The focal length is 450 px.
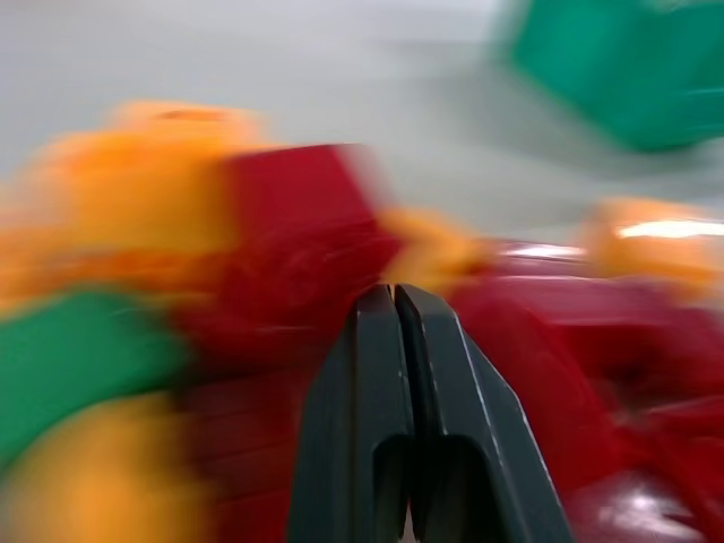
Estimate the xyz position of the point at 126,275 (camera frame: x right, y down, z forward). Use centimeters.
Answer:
(-5.9, 0.1, 11.1)

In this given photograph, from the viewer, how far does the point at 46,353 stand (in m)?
0.094

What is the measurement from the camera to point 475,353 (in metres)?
0.071

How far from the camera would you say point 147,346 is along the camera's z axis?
0.100 meters

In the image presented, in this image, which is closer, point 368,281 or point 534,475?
point 534,475

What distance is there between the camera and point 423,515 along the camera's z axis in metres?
0.065

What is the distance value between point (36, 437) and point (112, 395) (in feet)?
0.046

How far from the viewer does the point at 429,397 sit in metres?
0.063

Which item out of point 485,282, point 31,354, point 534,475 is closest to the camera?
point 534,475

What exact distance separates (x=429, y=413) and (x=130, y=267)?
8.6 centimetres

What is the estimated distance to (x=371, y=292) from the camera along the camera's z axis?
90mm

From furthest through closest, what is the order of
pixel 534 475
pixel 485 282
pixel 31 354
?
pixel 485 282
pixel 31 354
pixel 534 475

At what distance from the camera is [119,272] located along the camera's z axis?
111mm

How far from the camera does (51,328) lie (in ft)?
0.321

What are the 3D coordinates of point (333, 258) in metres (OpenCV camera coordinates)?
(-0.006, -0.003, 0.093)

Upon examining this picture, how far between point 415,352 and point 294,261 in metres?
0.034

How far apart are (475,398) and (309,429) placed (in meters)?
0.024

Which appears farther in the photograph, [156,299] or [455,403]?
[156,299]

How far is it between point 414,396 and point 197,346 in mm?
57

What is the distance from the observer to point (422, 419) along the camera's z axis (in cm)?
6.3

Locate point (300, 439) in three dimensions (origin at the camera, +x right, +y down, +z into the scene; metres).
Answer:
(-0.008, 0.023, 0.061)

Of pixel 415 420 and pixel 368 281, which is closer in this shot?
pixel 415 420

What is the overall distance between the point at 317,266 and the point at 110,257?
0.057m
